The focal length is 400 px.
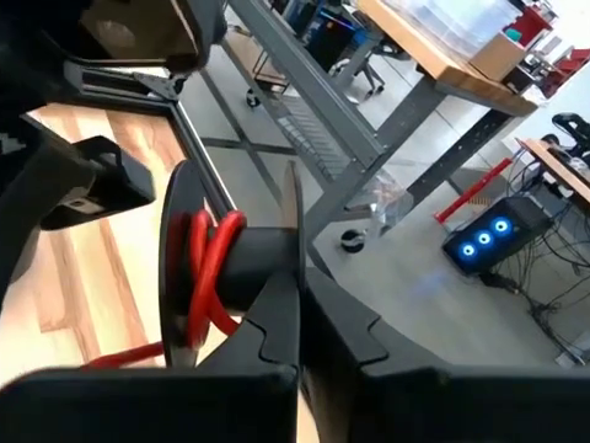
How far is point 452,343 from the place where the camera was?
1963mm

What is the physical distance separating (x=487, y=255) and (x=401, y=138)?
1527mm

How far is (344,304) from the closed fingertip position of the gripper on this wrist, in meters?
0.030

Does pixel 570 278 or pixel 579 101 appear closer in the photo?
pixel 570 278

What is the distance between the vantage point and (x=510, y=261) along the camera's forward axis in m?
2.843

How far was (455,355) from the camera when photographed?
1.916 meters

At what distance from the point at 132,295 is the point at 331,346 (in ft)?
1.174

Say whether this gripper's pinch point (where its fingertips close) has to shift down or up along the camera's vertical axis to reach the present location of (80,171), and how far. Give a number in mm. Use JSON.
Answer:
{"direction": "up", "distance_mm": 32}

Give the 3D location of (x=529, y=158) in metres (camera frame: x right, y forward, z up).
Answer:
(1.573, 2.831, 0.430)

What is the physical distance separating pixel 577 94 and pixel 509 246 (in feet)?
9.214

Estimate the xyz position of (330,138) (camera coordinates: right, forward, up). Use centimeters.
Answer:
(13.5, 159.8, 33.1)

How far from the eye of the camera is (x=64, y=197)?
11.0cm

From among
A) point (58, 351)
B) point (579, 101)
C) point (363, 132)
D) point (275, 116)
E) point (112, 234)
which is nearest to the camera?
point (58, 351)

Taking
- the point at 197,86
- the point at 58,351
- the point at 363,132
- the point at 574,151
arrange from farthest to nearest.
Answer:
the point at 574,151, the point at 197,86, the point at 363,132, the point at 58,351

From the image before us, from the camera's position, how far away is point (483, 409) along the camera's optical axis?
0.119ft

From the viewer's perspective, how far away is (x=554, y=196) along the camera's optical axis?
267.9cm

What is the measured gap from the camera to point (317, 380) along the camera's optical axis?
0.265ft

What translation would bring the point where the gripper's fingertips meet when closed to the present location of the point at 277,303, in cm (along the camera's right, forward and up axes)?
(-0.3, -2.9, 0.1)

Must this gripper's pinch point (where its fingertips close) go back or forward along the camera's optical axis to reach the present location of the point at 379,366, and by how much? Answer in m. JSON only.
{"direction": "back", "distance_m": 0.050}

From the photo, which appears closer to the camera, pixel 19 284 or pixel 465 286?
pixel 19 284

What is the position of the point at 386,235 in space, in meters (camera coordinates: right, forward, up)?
(0.512, 2.316, -0.079)

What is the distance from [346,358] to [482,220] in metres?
2.635

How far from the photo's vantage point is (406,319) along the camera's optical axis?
189.0cm

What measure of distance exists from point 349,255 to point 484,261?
38.82 inches

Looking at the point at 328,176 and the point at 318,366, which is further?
the point at 328,176

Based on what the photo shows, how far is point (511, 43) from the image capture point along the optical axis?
117.7 centimetres

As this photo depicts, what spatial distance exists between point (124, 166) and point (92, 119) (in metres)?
0.443
